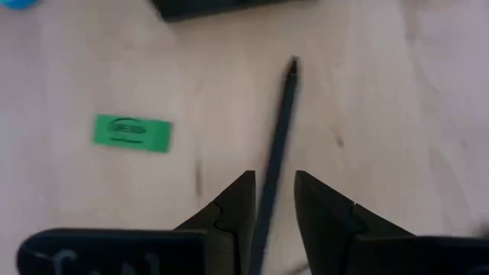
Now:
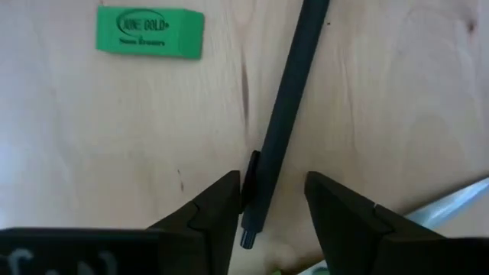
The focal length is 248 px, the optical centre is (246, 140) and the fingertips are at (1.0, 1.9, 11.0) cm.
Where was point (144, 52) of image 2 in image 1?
[127, 146]
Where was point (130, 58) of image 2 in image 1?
[116, 149]
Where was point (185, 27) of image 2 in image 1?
[158, 132]
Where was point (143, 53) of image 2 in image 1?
[126, 147]
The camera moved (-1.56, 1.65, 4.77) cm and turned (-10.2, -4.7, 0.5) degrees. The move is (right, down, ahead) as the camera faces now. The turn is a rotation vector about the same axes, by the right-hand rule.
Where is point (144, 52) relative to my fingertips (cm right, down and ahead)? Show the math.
Match in image 1: (127, 146)
Lens distortion: small
Corrected for the turn = (127, 146) rotated by (10.2, 4.7, -0.5) degrees = (150, 103)
Parallax in y = 103 − 52 = 51 px
Pixels from centre = 103 − 140 = -37 px
Depth = (focal length × move down − pixels from centre × move ahead) / parallax = (248 × 1.65 − (-37) × 4.77) / 51 = (409.2 − (-176.49)) / 51 = 585.69 / 51 = 11.5 cm
Right of the camera = (x − centre x) × depth / focal length = (144 − 246) × 11.5 / 248 = -4.7 cm
Down from the camera = (y − centre y) × depth / focal length = (52 − 140) × 11.5 / 248 = -4.1 cm
Offset = (right, down, depth) − fingertips = (-4.7, -4.1, 11.5) − (1.0, 1.9, 11.0) = (-5.7, -6.0, 0.5) cm
Between the fingers? no
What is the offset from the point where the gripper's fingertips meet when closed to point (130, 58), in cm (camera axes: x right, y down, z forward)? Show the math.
Match in image 1: (116, 149)
Lens distortion: small
Corrected for the turn = (116, 149) rotated by (10.2, 4.7, -0.5) degrees = (140, 106)
Parallax in y = 106 − 58 = 48 px
Pixels from centre = 106 − 140 = -34 px
Depth = (focal length × move down − pixels from centre × move ahead) / parallax = (248 × 1.65 − (-34) × 4.77) / 48 = (409.2 − (-162.18)) / 48 = 571.38 / 48 = 11.9 cm
Right of the camera = (x − centre x) × depth / focal length = (130 − 246) × 11.9 / 248 = -5.6 cm
Down from the camera = (y − centre y) × depth / focal length = (58 − 140) × 11.9 / 248 = -3.9 cm
Offset = (right, down, depth) − fingertips = (-5.6, -3.9, 11.9) − (1.0, 1.9, 11.0) = (-6.6, -5.8, 0.9) cm
Between the fingers? no
